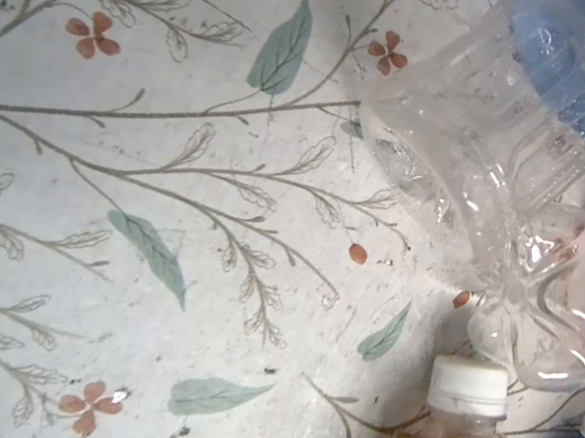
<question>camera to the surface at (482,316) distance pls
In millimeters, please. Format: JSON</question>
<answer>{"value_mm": 195}</answer>
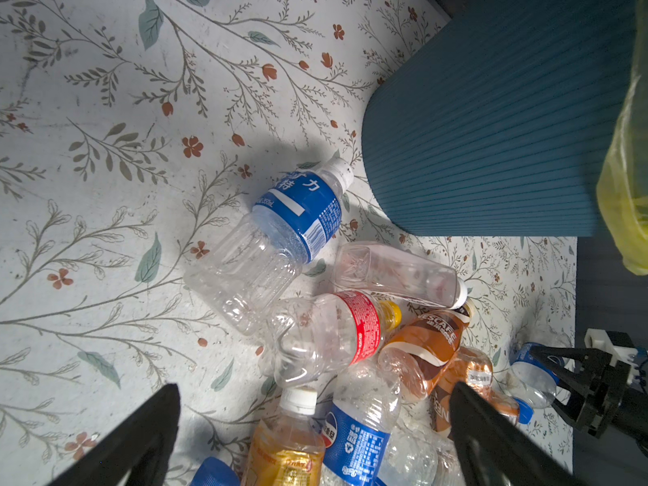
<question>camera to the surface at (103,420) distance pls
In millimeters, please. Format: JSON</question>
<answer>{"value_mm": 181}</answer>
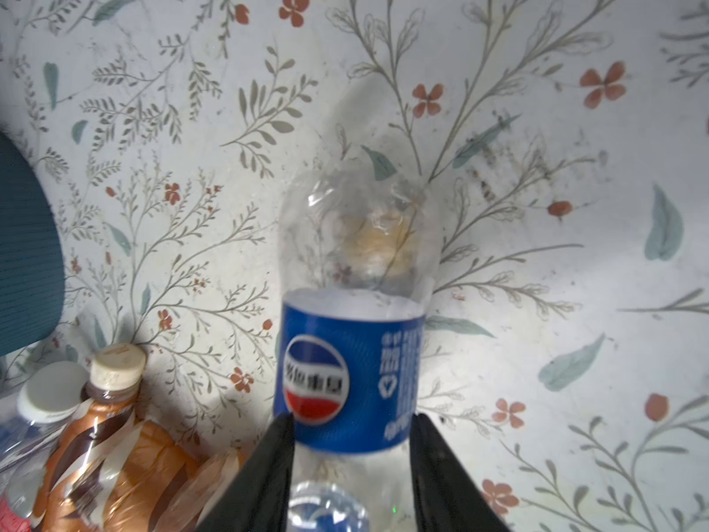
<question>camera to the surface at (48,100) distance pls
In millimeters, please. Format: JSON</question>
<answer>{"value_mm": 222}</answer>
